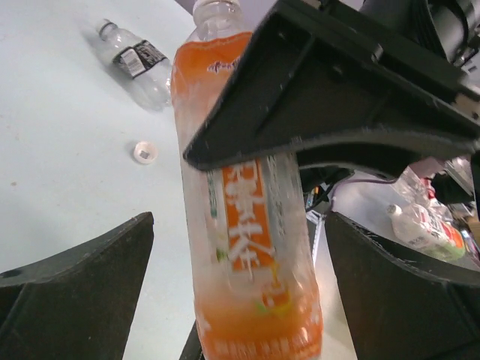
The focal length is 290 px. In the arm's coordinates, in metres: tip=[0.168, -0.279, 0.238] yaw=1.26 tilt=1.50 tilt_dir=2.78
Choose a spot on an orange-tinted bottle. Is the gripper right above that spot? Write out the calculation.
Orange-tinted bottle: at (247, 225)
Spot straight below the gripper: (238, 217)
Error right in the image ≈ -0.001 m
Error up in the image ≈ -0.009 m
Image right, in the arm's axes = (cos(yaw), sin(yaw)) = (cos(1.26), sin(1.26)) = (0.306, 0.952)
Image up, in the arm's axes = (-sin(yaw), cos(yaw)) = (-0.952, 0.306)
Move = error right × image right + error up × image up = -0.001 × (0.306, 0.952) + (-0.009) × (-0.952, 0.306) = (0.008, -0.004) m
New position = tip + move = (0.168, -0.279) + (0.008, -0.004) = (0.176, -0.283) m
Length of the move = √(0.008² + (-0.004)²) = 0.009 m
Lined up (within 0.02 m)? 0.009 < 0.02, so yes
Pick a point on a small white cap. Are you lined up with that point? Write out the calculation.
Small white cap: at (144, 151)
Spot straight below the gripper: (238, 217)
Error right in the image ≈ -0.013 m
Error up in the image ≈ 0.198 m
Image right, in the arm's axes = (cos(yaw), sin(yaw)) = (cos(1.26), sin(1.26)) = (0.306, 0.952)
Image up, in the arm's axes = (-sin(yaw), cos(yaw)) = (-0.952, 0.306)
Move = error right × image right + error up × image up = -0.013 × (0.306, 0.952) + 0.198 × (-0.952, 0.306) = (-0.192, 0.048) m
New position = tip + move = (0.168, -0.279) + (-0.192, 0.048) = (-0.024, -0.231) m
Length of the move = √((-0.192)² + 0.048²) = 0.198 m
Lined up (within 0.02 m)? 0.198 ≥ 0.02, so no
